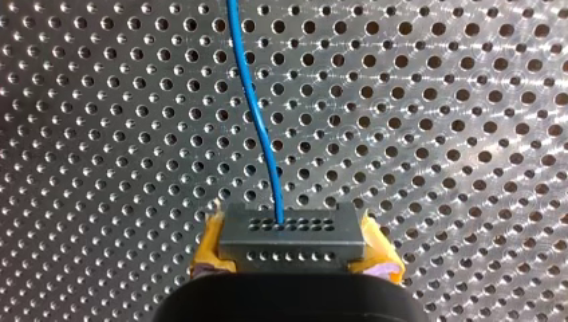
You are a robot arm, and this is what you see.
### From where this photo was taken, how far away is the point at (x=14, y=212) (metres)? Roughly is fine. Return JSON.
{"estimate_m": 0.34}

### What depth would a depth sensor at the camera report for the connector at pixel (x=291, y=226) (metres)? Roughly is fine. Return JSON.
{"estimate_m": 0.12}

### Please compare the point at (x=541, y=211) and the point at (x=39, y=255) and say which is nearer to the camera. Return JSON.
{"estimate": "point at (x=541, y=211)"}

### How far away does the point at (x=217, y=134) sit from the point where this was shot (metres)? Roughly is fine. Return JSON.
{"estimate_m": 0.29}

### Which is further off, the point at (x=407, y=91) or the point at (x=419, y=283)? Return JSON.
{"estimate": "point at (x=419, y=283)"}

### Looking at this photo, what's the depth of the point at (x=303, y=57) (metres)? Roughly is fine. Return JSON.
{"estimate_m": 0.27}

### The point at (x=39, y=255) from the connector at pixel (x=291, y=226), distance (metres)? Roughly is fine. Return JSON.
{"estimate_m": 0.33}

